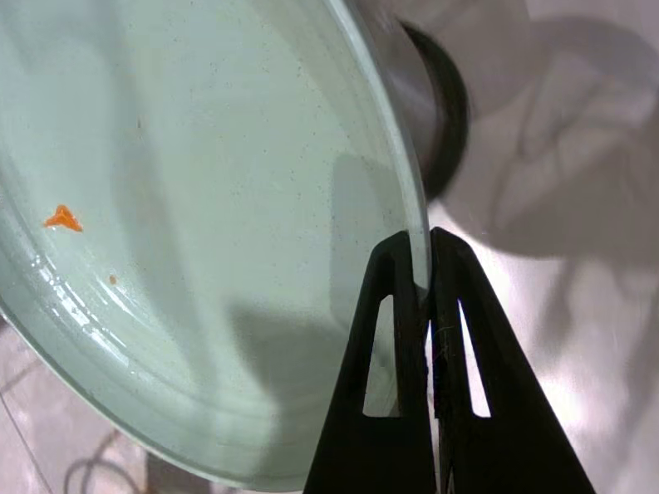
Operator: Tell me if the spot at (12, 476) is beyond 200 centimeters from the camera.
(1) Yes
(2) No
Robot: (2)
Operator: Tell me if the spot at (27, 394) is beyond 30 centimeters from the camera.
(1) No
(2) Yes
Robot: (2)
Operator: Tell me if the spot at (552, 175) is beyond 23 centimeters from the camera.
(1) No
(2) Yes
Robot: (2)
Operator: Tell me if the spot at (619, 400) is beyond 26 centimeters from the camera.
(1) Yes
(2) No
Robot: (1)
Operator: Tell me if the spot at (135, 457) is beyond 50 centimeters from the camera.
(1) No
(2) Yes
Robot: (2)
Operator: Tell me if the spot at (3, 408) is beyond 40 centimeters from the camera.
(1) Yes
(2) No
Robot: (1)
